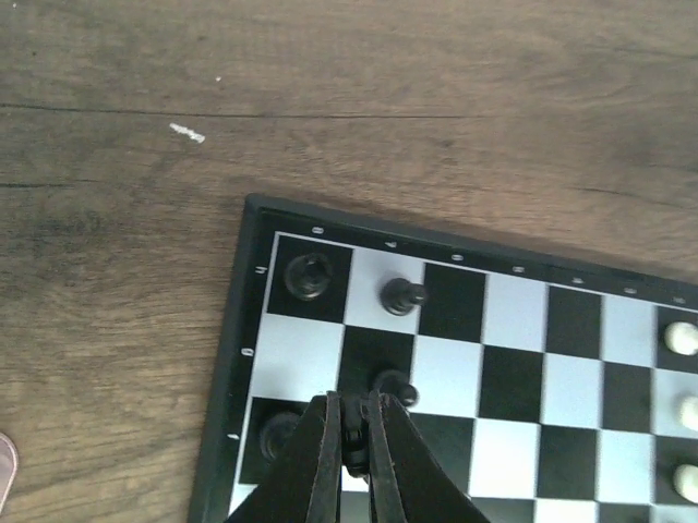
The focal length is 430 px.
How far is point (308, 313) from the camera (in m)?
0.170
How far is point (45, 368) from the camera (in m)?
0.159
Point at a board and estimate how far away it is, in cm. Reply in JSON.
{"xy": [541, 367], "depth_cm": 19.4}
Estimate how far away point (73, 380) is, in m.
0.161
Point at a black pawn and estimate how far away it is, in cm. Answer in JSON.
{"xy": [400, 294], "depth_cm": 17.0}
